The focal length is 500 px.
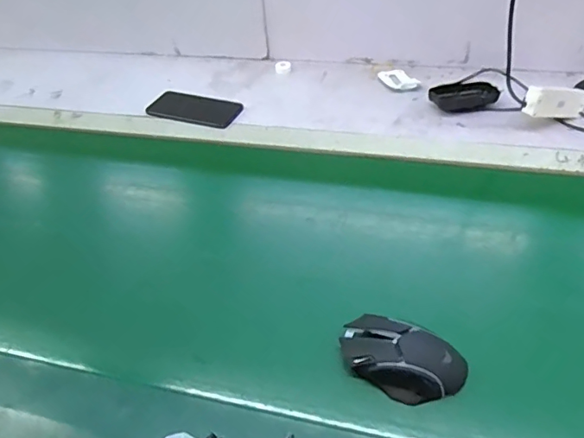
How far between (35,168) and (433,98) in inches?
27.00

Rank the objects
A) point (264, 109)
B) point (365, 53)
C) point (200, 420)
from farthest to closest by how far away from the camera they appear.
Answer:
point (365, 53)
point (264, 109)
point (200, 420)

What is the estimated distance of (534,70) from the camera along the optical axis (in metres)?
0.87

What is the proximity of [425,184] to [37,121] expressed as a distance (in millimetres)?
673

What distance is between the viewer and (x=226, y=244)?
2.935ft

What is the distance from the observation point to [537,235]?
0.78 m

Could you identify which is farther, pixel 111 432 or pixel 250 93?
pixel 250 93

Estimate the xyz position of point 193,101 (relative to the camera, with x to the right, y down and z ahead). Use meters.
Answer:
(-0.175, -0.212, 0.875)

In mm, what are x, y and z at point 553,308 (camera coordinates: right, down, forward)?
(409, 137, 804)

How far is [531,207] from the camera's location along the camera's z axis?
76.4 centimetres

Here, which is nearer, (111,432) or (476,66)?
(111,432)

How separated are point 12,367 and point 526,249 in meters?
0.72

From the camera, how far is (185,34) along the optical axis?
3.379 feet

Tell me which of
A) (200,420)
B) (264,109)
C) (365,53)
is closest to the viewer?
(200,420)

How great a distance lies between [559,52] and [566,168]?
268mm

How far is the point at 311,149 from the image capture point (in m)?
0.76

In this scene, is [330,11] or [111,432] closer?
[111,432]

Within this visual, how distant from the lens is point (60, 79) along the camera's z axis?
98.4 cm

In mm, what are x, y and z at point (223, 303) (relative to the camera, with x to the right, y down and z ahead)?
(-124, 148, 913)

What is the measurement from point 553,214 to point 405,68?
36.7cm

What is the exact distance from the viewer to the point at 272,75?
945 mm

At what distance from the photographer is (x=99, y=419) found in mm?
492

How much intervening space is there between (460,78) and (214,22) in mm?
503
